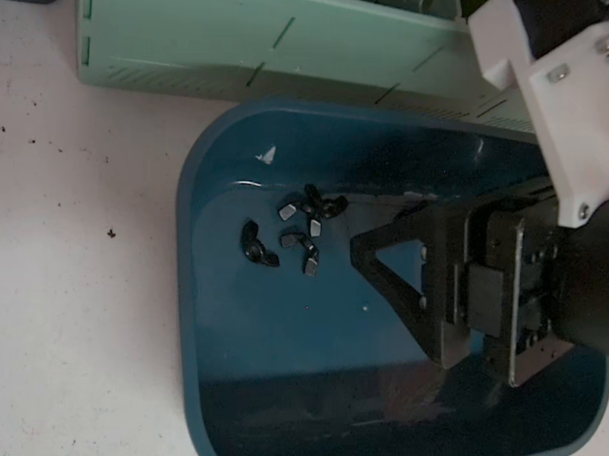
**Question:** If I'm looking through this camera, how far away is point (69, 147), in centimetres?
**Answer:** 24.1

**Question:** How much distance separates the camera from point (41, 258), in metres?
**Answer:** 0.226

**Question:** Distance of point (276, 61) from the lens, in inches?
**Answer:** 9.8

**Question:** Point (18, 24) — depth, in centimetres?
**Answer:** 24.4

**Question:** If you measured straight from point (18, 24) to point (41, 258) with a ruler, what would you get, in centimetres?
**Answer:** 10.6

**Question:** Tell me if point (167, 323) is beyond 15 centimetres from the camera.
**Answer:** yes

